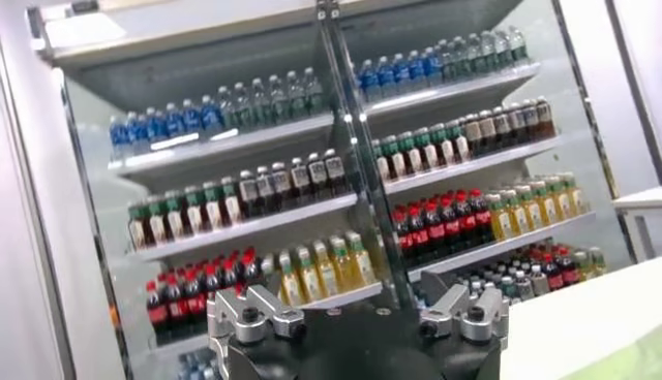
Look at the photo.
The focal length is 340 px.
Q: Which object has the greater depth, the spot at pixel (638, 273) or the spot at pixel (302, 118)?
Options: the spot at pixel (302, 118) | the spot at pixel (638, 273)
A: the spot at pixel (302, 118)
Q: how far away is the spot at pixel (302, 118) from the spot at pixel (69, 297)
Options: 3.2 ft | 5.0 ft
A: 5.0 ft
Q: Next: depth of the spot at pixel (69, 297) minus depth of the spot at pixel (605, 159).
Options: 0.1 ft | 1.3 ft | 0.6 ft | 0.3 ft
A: 1.3 ft
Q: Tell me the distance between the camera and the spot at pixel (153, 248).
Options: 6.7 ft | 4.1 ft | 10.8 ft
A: 4.1 ft
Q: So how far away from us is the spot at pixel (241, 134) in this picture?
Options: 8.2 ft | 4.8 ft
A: 4.8 ft
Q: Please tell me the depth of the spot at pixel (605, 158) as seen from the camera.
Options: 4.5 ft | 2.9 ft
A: 4.5 ft
